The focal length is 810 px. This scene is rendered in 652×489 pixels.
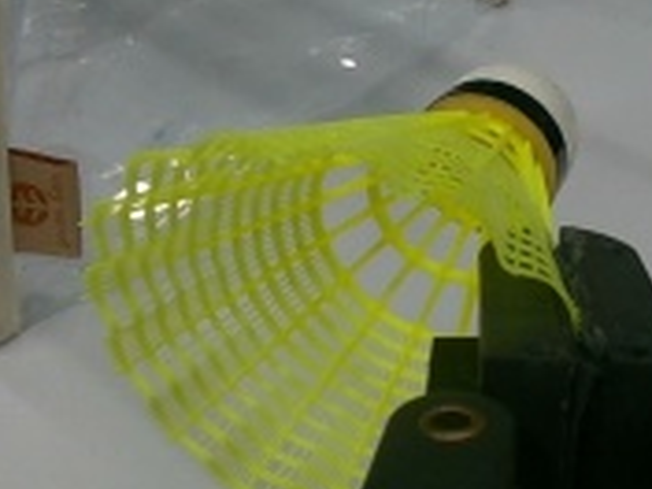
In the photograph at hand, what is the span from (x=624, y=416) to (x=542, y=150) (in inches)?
1.97

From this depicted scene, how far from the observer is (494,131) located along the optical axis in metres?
0.107

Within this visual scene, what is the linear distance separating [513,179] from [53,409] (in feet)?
0.579

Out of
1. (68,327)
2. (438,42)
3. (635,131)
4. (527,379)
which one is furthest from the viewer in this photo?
(438,42)

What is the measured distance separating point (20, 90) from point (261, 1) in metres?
0.103

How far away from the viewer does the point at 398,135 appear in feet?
0.352

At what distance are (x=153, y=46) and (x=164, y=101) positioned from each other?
37 millimetres

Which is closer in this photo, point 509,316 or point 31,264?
point 509,316

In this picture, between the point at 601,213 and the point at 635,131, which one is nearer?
the point at 601,213

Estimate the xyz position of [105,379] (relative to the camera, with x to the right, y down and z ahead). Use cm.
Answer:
(-6.0, 3.8, 24.1)

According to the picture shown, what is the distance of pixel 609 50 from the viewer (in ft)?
1.067

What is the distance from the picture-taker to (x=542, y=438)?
0.250 feet

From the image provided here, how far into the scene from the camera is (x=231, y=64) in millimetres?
334

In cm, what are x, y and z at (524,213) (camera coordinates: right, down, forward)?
(2.4, -0.4, 9.7)

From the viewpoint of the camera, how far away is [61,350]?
250mm

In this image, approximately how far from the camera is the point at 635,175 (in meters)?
0.276

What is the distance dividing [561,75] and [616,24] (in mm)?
49

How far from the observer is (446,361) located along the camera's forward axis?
89mm

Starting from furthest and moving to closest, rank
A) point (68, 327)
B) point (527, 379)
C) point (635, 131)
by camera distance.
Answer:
point (635, 131) → point (68, 327) → point (527, 379)

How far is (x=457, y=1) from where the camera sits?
35.4cm

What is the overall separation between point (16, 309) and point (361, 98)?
141mm

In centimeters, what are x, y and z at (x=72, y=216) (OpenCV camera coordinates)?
(-6.7, -0.8, 23.7)

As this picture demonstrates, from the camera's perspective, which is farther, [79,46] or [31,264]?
[79,46]
